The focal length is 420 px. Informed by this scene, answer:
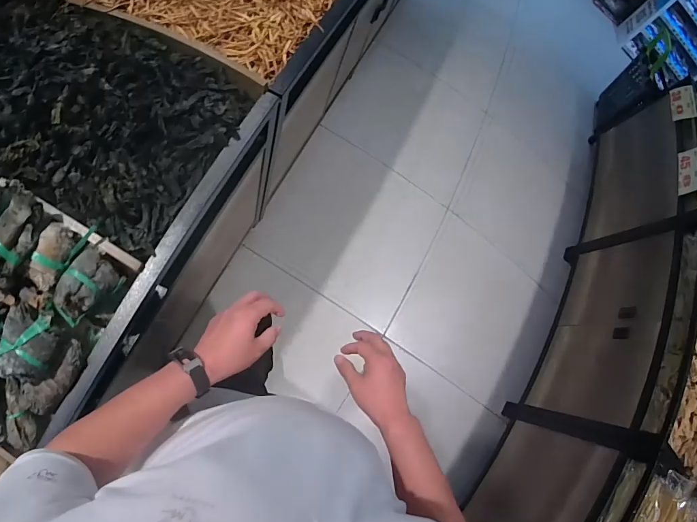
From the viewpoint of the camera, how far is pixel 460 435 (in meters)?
1.582

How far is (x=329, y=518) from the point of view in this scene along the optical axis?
255 mm

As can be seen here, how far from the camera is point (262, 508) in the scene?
9.20 inches

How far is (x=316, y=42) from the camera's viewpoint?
2.563 feet

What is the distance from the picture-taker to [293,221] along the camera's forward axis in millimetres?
1553

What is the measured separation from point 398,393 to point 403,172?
132.8 centimetres

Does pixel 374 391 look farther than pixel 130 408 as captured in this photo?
Yes

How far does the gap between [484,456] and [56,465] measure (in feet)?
5.564

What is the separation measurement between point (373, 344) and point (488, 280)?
4.378 feet

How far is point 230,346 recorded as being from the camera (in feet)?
1.620

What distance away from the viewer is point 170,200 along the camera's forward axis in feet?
2.064

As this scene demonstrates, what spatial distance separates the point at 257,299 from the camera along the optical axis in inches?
21.87

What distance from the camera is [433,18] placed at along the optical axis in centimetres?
193.3

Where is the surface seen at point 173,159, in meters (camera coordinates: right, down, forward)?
(-0.281, -0.176, 0.638)

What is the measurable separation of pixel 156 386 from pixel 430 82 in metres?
1.913

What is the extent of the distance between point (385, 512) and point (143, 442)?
0.269 meters

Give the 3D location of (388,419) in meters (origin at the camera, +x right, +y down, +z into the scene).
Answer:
(0.064, 0.210, 0.543)

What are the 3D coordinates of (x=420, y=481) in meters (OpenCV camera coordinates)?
(0.113, 0.280, 0.496)

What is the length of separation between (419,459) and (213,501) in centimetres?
36.4
